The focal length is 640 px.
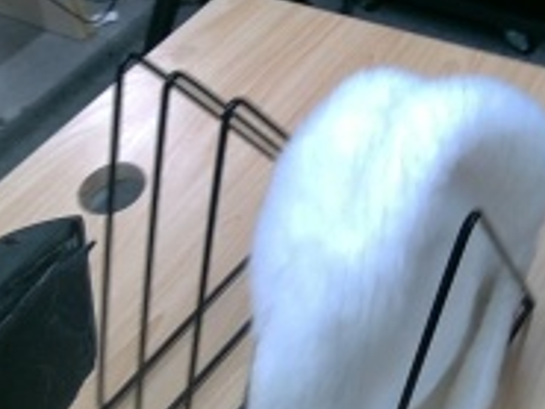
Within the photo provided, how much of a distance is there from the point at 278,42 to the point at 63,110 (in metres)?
1.084

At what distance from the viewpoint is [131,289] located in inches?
15.87

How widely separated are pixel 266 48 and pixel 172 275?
0.762 feet

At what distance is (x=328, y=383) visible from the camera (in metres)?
0.188

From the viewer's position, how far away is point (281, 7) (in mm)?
584

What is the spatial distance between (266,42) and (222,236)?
209 millimetres

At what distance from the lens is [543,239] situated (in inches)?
14.88

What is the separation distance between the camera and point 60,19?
1667mm

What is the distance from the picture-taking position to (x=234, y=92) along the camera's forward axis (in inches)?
20.17

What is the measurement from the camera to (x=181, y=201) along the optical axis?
446mm

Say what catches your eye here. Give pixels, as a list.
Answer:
- hat [390,295]

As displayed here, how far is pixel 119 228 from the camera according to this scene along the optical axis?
43.8cm

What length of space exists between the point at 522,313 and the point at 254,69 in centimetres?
29.4

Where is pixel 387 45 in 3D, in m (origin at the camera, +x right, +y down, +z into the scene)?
(0.095, -0.131, 0.522)

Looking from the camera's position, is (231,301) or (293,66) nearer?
(231,301)

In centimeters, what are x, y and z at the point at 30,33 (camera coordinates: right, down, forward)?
(-63.9, -45.5, 173.5)

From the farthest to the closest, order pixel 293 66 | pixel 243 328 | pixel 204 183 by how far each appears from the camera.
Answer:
1. pixel 293 66
2. pixel 204 183
3. pixel 243 328

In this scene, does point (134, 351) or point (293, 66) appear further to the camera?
point (293, 66)
